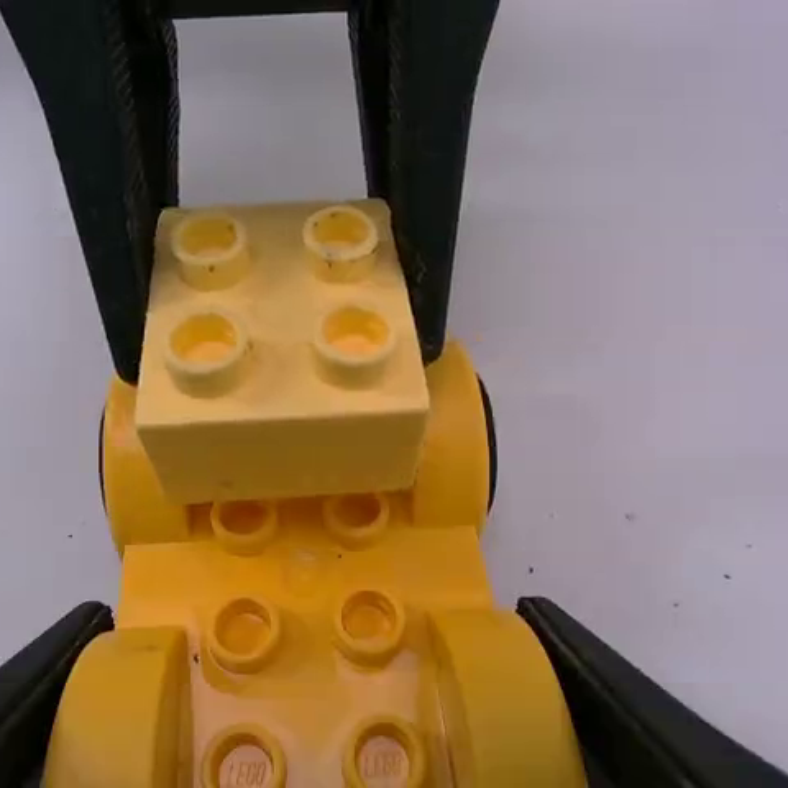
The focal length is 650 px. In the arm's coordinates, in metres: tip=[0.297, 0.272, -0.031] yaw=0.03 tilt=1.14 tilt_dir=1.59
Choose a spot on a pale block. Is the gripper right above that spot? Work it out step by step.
Pale block: pixel (283, 457)
Spot straight below the gripper: (321, 637)
Offset right in the image ≈ -0.005 m
Offset up in the image ≈ 0.009 m
Image right, in the arm's axes = (cos(yaw), sin(yaw)) = (cos(0.03), sin(0.03)) = (1.000, 0.030)
Image up, in the arm's axes = (-sin(yaw), cos(yaw)) = (-0.030, 1.000)
Move = offset right · image right + offset up · image up = -0.005 · (1.000, 0.030) + 0.009 · (-0.030, 1.000) = (-0.005, 0.009) m
Goal = tip + move = (0.297, 0.272) + (-0.005, 0.009) = (0.292, 0.281) m
Length of the move = √((-0.005)² + 0.009²) = 0.010 m
Lined up (within 0.02 m)? 0.010 < 0.02, so yes
